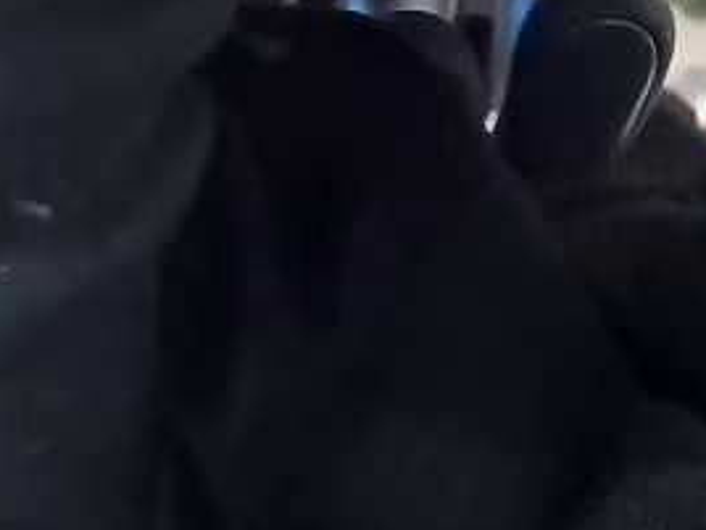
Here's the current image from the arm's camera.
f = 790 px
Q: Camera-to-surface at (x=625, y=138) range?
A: ~114 millimetres.
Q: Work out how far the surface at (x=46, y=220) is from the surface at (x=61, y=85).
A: ~12 millimetres.
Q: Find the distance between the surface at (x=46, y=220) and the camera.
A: ~61 millimetres.
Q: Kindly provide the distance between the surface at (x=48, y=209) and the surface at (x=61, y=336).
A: ~12 millimetres.
